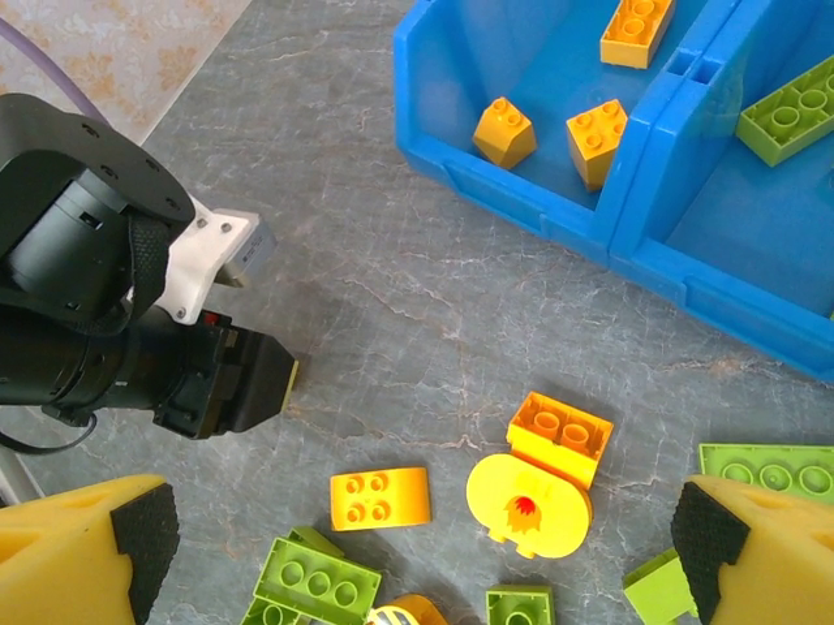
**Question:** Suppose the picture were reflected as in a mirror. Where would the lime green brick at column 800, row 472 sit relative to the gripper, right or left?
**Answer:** Left

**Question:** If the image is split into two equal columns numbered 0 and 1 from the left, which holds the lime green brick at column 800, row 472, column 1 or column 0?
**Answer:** Column 1

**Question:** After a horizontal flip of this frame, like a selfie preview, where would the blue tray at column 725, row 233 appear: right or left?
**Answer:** Left

